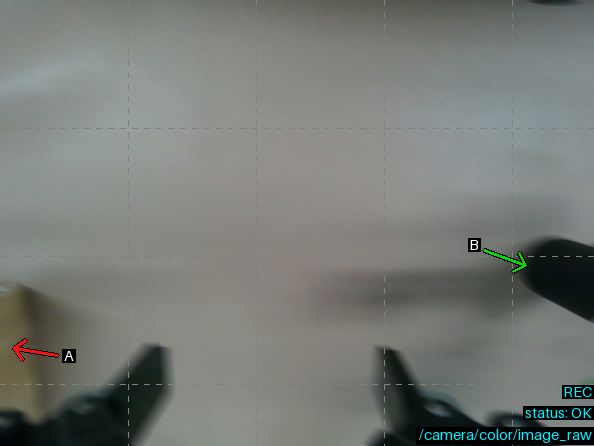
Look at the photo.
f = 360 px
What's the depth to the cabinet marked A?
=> That's 0.495 metres.
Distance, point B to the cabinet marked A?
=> It's about 0.764 metres.
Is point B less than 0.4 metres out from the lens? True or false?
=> False
